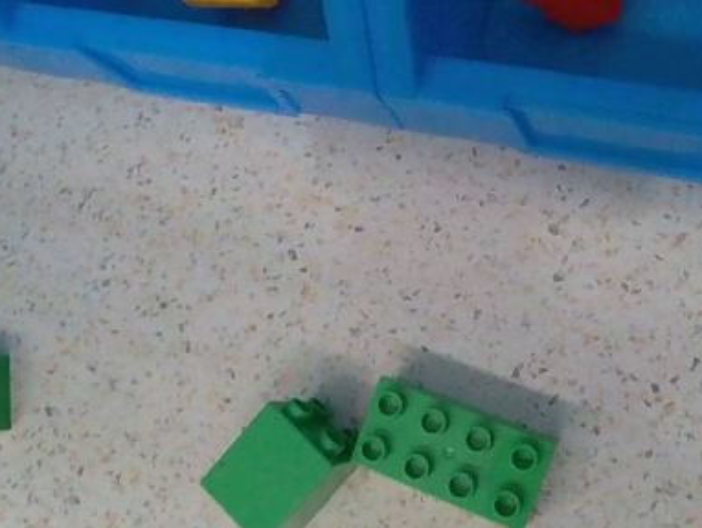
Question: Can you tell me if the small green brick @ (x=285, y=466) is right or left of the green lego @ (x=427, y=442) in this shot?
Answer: Left.

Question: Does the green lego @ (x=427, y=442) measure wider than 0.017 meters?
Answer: Yes.

